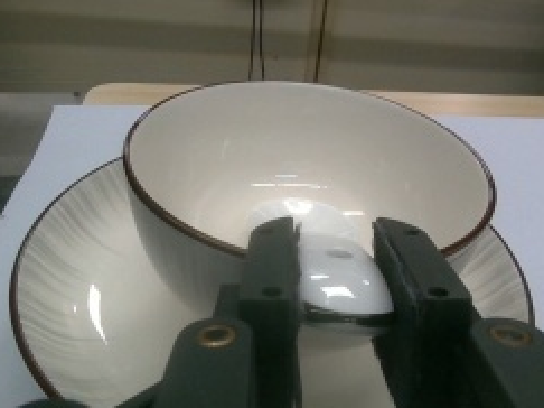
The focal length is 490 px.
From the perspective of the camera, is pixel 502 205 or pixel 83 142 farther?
pixel 83 142

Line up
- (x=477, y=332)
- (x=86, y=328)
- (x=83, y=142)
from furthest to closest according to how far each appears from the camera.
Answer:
1. (x=83, y=142)
2. (x=86, y=328)
3. (x=477, y=332)

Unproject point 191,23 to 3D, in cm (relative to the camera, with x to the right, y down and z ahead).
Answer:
(-20.8, -46.6, 129.2)

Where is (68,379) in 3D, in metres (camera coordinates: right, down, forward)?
(-0.057, 0.049, 0.135)

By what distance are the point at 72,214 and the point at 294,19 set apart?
1.248m

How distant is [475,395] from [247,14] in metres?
1.338

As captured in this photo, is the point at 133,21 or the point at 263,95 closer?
the point at 263,95

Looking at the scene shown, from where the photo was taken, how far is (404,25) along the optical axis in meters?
1.399

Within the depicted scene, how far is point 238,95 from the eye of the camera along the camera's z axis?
0.641ft

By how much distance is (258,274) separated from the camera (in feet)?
0.278

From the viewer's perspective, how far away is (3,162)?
1445 mm

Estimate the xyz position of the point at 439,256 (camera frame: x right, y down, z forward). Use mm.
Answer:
(32, 10, 90)

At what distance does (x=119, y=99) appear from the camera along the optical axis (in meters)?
0.409

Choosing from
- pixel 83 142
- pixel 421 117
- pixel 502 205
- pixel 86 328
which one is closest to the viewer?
pixel 86 328

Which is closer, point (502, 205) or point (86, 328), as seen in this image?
point (86, 328)

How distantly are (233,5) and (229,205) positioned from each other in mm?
1203

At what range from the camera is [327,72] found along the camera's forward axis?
1.452 m

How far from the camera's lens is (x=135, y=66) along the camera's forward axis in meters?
1.332

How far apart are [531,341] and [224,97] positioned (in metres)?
0.150

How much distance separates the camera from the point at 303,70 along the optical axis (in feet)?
4.654

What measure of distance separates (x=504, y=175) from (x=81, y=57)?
1.239 meters

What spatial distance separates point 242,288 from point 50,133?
26.6cm

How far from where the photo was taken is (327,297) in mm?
89
